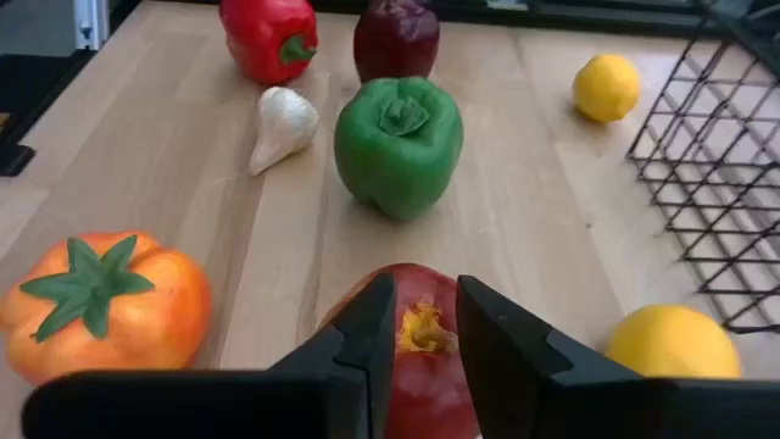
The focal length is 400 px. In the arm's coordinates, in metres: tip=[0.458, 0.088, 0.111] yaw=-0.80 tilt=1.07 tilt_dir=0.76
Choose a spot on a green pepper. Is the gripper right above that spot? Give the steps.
Green pepper: pixel (399, 126)
Spot straight below the gripper: (420, 342)
Error right in the picture ≈ -0.007 m
Error up in the picture ≈ 0.128 m
Picture right, in the arm's axes = (cos(yaw), sin(yaw)) = (cos(-0.80), sin(-0.80)) = (0.697, -0.717)
Picture up, in the arm's axes = (-sin(yaw), cos(yaw)) = (0.717, 0.697)
Move = error right × picture right + error up × picture up = -0.007 × (0.697, -0.717) + 0.128 × (0.717, 0.697) = (0.087, 0.094) m
Goal = tip + move = (0.458, 0.088) + (0.087, 0.094) = (0.545, 0.182) m
Length of the move = √(0.087² + 0.094²) = 0.128 m
Lined up (within 0.02 m)? 0.128 ≥ 0.02, so no
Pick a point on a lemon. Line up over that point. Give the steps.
Lemon: pixel (670, 342)
Spot straight below the gripper: (420, 342)
Error right in the picture ≈ 0.121 m
Error up in the picture ≈ 0.019 m
Picture right, in the arm's axes = (cos(yaw), sin(yaw)) = (cos(-0.80), sin(-0.80)) = (0.697, -0.717)
Picture up, in the arm's axes = (-sin(yaw), cos(yaw)) = (0.717, 0.697)
Move = error right × picture right + error up × picture up = 0.121 × (0.697, -0.717) + 0.019 × (0.717, 0.697) = (0.098, -0.074) m
Goal = tip + move = (0.458, 0.088) + (0.098, -0.074) = (0.556, 0.014) m
Length of the move = √(0.098² + (-0.074)²) = 0.123 m
Lined up already (within 0.02 m)? 0.123 ≥ 0.02, so no
